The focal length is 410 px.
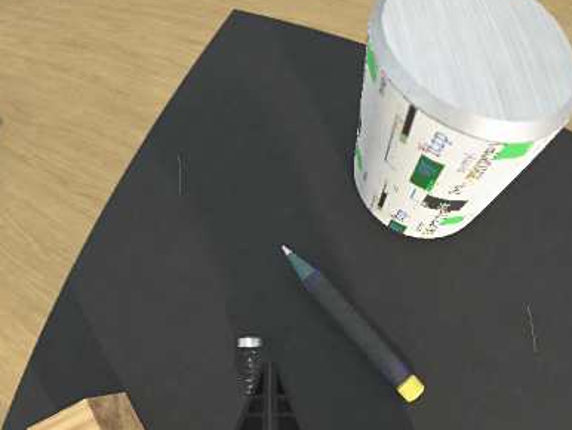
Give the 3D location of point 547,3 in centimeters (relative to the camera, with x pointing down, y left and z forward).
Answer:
(-77.3, -96.5, 115.5)

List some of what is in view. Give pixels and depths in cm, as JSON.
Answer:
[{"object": "can", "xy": [457, 97], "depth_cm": 10.3}, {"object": "pen", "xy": [356, 328], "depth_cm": 18.2}, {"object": "bolt", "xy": [249, 359], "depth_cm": 18.5}]

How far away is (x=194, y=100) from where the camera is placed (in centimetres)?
24.2

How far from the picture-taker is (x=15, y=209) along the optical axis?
3.574ft

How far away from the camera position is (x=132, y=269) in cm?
21.2

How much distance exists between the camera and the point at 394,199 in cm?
16.9

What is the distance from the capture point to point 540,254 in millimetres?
192

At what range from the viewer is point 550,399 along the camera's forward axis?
0.551 feet

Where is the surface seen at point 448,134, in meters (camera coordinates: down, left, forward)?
(-0.023, -0.046, 0.108)

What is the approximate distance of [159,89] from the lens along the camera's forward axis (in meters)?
1.162

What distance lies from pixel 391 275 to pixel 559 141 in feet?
0.454

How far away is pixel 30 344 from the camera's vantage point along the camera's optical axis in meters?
0.950
